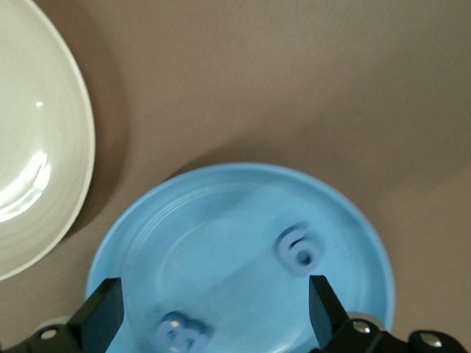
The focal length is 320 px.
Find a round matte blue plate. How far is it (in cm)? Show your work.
Position in the image: (219, 207)
Endpoints: (92, 262), (389, 262)
Span in pixels = 389 - 92 = 297 px
True span ≈ 18.4 cm
Depth = focal length * true span / span in pixels = 320 * 18.4 / 297 = 19.8 cm
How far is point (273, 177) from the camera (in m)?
0.196
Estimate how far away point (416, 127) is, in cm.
21.0
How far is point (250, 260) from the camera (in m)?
0.220
